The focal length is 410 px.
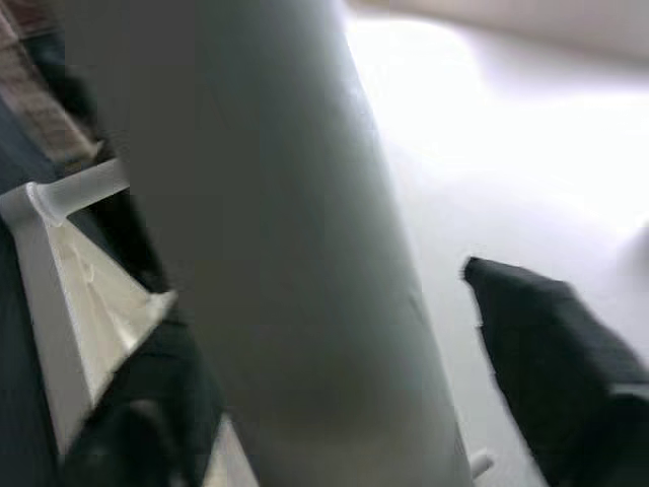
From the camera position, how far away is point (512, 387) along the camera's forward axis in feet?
0.258

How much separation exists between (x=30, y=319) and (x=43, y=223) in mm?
105

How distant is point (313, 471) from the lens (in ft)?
0.210

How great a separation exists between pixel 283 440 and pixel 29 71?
1.057 metres

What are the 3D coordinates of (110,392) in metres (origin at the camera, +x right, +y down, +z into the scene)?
(-0.034, 0.023, 0.061)

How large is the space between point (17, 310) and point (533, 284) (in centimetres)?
40.9

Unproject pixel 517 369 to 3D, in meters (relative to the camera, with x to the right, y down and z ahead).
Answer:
(0.035, 0.024, 0.077)

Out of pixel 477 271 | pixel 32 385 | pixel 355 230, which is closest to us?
pixel 355 230

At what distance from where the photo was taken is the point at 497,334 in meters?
0.084

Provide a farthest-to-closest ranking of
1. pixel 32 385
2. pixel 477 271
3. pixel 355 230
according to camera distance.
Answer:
pixel 32 385, pixel 477 271, pixel 355 230

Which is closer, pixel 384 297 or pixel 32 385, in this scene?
pixel 384 297

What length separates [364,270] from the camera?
56 millimetres

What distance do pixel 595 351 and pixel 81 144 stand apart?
0.982 m

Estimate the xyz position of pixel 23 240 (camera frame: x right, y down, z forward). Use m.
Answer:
(-0.302, 0.000, 0.397)

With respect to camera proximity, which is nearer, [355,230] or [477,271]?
[355,230]

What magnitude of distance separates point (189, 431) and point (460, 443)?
0.154 feet

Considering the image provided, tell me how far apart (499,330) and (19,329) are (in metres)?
0.390

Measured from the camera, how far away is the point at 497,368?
0.273 ft

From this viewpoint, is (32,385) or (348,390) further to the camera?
(32,385)

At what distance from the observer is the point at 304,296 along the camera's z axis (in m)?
0.055

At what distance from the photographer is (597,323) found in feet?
0.215

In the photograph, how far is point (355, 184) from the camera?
0.054m

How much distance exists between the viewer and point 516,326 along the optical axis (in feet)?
0.253
